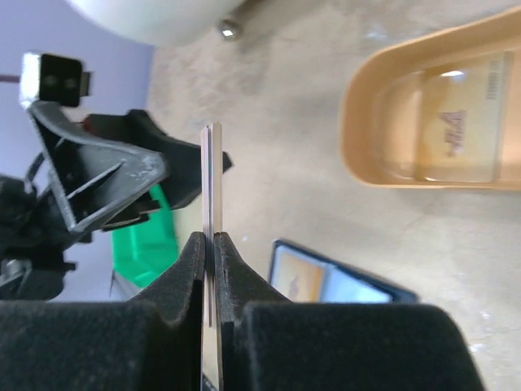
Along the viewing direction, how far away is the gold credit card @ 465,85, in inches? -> Roughly 9.7 inches from the viewpoint.
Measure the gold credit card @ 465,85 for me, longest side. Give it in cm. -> close to 8.6 centimeters
